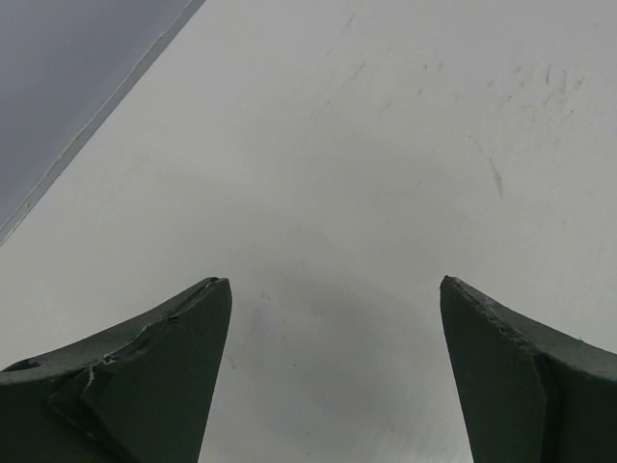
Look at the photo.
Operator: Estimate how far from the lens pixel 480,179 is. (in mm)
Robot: Around 245mm.
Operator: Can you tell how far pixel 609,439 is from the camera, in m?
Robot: Depth: 0.053m.
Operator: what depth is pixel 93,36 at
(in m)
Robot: 0.316m.
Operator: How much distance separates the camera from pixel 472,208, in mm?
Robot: Depth: 238mm.
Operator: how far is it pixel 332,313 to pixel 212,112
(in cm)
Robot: It's about 16.3cm.
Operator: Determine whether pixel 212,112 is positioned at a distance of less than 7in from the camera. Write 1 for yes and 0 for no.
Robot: 0
